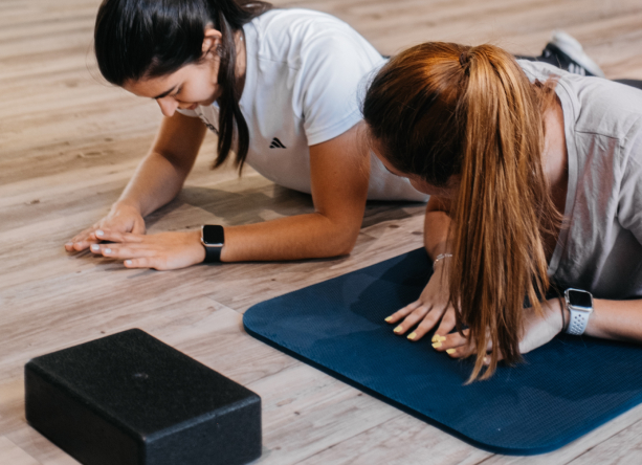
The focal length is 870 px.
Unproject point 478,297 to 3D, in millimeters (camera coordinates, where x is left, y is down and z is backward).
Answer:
(-237, 99, -1321)

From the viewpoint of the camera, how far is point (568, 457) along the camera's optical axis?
128cm

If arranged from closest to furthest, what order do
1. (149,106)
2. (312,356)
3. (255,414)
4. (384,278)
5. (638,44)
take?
(255,414), (312,356), (384,278), (149,106), (638,44)

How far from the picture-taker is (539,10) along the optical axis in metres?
4.66

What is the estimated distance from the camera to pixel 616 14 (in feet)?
15.1

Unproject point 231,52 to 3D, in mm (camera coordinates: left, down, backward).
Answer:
(177, -357, -1731)

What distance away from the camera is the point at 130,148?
2674 mm

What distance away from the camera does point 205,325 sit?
5.49 ft

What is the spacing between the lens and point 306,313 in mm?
1678

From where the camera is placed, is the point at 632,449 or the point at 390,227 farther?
the point at 390,227

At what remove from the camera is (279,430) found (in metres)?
1.36

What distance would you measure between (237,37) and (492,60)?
71 cm

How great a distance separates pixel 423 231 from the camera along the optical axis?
1.97m

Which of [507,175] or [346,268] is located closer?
[507,175]

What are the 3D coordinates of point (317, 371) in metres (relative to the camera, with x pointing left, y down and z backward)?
(0.01, 0.24, -1.52)

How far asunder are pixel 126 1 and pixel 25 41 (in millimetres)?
2639

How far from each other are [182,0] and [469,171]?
0.68 m

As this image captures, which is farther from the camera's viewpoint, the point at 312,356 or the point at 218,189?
the point at 218,189

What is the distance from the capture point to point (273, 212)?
222 centimetres

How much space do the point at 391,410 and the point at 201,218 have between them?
94cm

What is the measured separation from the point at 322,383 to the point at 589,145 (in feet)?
1.94

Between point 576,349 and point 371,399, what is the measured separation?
15.3 inches

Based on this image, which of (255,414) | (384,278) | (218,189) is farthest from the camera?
(218,189)
